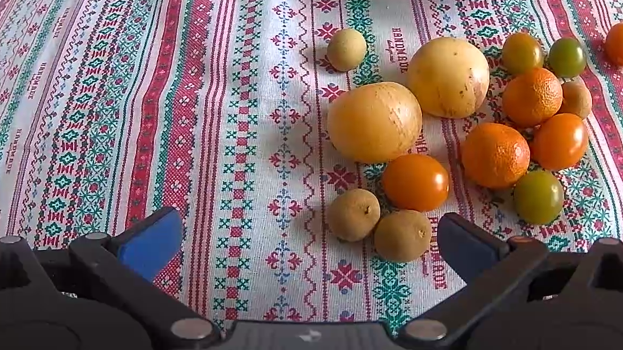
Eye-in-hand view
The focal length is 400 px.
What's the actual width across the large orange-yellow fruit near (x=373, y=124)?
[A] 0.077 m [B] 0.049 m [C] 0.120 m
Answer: B
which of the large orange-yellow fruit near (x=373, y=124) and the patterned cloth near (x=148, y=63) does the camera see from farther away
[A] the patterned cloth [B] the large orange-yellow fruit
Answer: A
